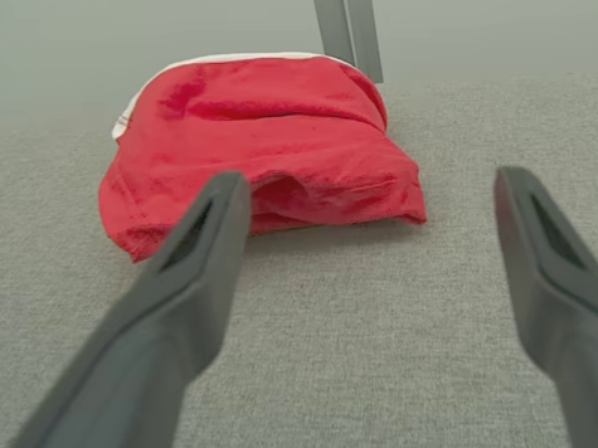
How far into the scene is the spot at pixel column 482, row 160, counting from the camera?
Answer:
361 millimeters.
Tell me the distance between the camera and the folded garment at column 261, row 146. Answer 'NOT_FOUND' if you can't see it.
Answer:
329 millimeters.
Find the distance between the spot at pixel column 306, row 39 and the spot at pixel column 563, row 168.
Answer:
529 millimeters.
